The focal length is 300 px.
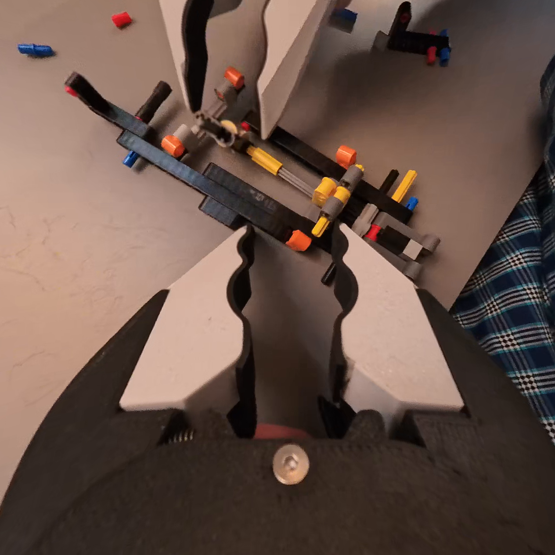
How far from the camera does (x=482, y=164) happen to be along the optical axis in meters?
0.16

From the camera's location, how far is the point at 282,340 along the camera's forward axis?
0.15m

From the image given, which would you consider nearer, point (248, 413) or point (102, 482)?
point (102, 482)

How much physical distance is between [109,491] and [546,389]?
174mm

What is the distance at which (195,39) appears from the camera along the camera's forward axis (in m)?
0.13

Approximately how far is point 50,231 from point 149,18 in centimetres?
14.4

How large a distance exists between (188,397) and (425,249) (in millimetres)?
121

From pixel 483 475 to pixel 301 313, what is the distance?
0.333 feet

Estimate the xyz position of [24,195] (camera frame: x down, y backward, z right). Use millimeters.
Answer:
(-43, -158, -130)

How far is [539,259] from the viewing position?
15.2 cm

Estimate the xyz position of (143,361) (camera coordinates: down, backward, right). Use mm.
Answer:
(20, -74, -31)

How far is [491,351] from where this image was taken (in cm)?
14.9

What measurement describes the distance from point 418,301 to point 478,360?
0.02 meters

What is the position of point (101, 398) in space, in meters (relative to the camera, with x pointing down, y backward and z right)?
(0.025, -0.067, -0.037)

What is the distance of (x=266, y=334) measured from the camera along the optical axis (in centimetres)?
14.7

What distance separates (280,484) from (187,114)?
180mm

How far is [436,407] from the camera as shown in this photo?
6.2 cm

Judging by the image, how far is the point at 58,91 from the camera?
16.9 cm

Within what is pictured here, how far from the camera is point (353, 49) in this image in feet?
0.58
